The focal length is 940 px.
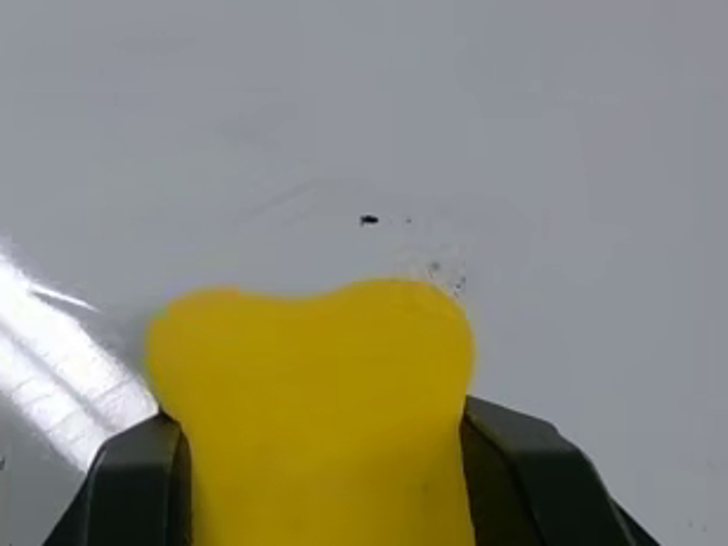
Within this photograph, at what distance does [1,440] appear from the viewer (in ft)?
0.35

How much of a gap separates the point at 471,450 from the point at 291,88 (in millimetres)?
63

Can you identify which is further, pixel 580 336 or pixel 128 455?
pixel 580 336

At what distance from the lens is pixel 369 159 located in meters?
0.13

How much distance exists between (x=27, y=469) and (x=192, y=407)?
0.080 feet

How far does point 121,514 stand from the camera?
0.07 metres

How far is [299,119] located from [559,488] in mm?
71

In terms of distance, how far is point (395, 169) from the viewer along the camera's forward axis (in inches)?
5.23

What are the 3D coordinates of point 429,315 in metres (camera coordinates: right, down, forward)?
(0.007, 0.005, 0.110)

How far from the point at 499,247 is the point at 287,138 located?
0.03m

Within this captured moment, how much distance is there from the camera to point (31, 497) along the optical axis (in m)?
0.10

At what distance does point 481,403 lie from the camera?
106 millimetres

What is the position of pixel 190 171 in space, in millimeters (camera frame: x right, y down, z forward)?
(-24, -14, 126)

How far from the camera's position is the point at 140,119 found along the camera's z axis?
128mm

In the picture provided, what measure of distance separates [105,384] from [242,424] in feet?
0.08

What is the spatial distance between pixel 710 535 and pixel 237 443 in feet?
0.19

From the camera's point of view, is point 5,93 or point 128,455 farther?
point 5,93

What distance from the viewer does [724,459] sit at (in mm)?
119

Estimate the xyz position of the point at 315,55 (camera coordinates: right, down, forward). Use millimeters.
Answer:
(-7, -31, 138)

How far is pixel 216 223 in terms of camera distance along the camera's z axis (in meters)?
0.12
